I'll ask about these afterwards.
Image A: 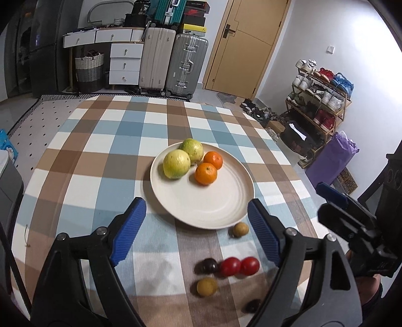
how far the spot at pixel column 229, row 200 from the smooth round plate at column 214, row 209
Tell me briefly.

I'd say 47 mm.

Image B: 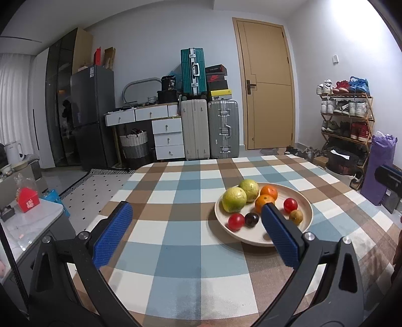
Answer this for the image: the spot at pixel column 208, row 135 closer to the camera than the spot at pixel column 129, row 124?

yes

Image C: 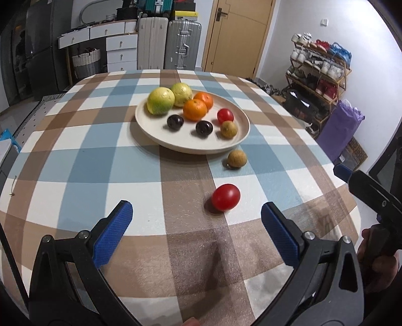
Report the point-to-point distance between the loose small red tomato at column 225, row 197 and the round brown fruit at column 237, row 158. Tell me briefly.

Best guess: 85 mm.

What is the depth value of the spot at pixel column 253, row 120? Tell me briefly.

Roughly 398 mm.

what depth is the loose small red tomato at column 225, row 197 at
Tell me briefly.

About 184 mm from the camera.

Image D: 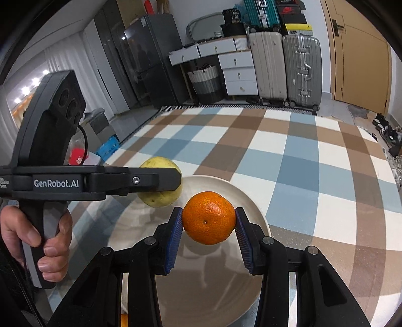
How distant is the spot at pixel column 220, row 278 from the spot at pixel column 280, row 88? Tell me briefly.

It comes to 1824 mm.

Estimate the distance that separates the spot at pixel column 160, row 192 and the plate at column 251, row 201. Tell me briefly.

~105 mm

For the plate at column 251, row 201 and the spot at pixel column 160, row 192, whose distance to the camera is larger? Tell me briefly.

That would be the plate at column 251, row 201.

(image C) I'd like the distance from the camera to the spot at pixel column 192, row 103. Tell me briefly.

It's 310 mm away.

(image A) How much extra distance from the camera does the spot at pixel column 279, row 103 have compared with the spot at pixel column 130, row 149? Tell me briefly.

by 2002 mm

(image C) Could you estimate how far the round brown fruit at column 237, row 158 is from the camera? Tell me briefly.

It's about 246 mm away.

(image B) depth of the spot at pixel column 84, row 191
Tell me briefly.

Depth: 1612 mm.

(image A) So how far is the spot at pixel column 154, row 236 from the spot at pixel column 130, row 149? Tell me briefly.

Estimated: 234 mm.

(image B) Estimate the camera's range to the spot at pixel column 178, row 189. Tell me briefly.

About 500 mm from the camera.

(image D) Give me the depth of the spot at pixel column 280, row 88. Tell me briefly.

1396 mm or so.

